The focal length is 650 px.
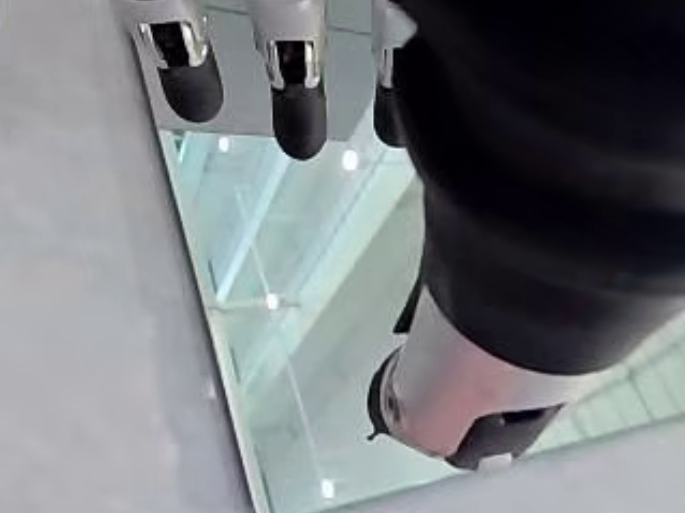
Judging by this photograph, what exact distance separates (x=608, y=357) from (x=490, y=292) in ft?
0.08

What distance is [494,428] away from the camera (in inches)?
4.60

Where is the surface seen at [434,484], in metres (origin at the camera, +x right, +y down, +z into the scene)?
(0.084, 0.208, 0.577)

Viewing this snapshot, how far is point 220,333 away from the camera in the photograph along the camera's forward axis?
56.7 centimetres

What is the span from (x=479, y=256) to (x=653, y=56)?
3.1 cm

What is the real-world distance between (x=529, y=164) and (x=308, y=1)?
114 mm

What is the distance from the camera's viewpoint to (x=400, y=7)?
7.0cm

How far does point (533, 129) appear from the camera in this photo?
6.4 cm

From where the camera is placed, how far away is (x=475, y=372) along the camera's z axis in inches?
3.92

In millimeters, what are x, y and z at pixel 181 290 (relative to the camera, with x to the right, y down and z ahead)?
(-143, 32, 578)

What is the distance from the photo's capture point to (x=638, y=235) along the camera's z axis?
67 mm

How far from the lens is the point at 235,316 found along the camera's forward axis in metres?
0.58

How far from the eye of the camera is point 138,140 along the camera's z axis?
26.09 inches

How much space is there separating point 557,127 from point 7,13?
762 millimetres

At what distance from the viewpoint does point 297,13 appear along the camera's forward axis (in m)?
0.17

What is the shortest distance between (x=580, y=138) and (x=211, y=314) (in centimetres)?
53.6

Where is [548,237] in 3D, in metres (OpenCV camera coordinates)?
(0.023, -0.002, 0.070)
